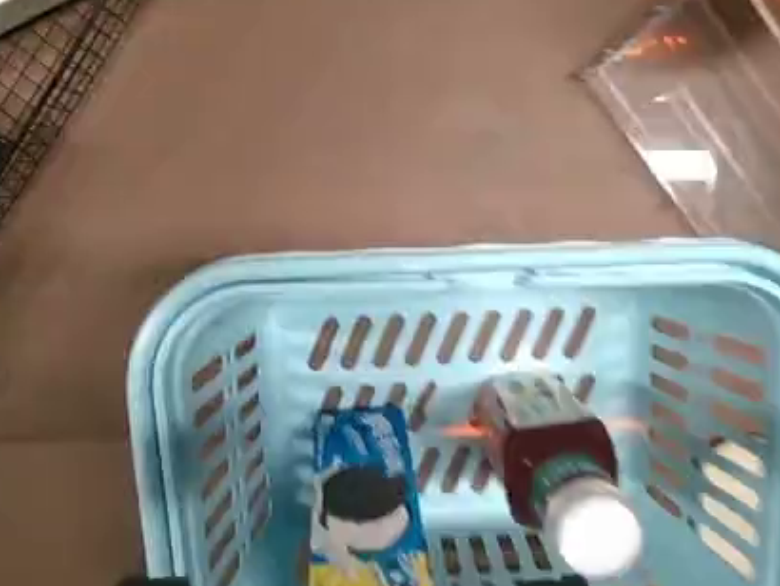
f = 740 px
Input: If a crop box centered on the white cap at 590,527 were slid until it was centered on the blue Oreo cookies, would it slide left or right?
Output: left
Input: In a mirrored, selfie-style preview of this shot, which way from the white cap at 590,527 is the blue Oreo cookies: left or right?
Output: right
